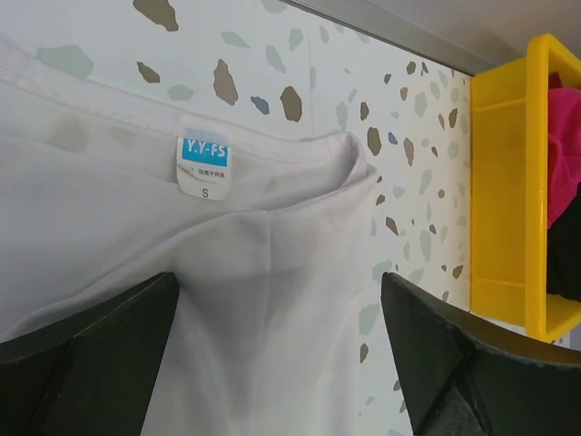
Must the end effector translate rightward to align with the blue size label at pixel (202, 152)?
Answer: no
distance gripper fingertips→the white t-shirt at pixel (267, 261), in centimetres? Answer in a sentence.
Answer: The distance from the fingertips to the white t-shirt at pixel (267, 261) is 3.0 centimetres.
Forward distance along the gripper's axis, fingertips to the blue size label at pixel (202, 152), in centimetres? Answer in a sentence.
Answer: The along-axis distance from the fingertips to the blue size label at pixel (202, 152) works out to 5.0 centimetres.
